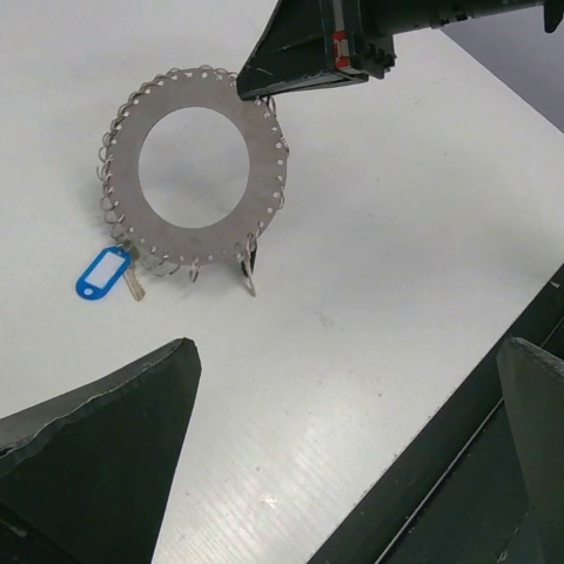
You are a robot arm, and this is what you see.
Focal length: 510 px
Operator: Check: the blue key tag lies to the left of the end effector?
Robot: Yep.
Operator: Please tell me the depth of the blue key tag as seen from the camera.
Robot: Around 37.2cm.
